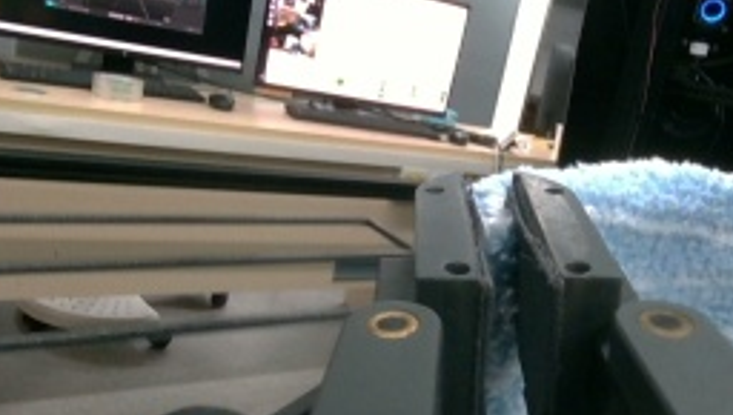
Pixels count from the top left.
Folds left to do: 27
Range to the surface at (x=121, y=55)?
About 1.64 metres
Does the surface at (x=502, y=15) sit beyond the 3 metres mark from the camera?
Yes
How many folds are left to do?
There are 27 folds left to do.
I need to know which is nearer the camera, the towel at (x=705, y=247) or the surface at (x=714, y=147).
The towel at (x=705, y=247)
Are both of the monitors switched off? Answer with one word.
No
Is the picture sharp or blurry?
The picture is rather blurry and lacks fine detail.
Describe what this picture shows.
A dark gripper is in front of a fluffy blue cloth, with a desk holding monitors and keyboards in the background.
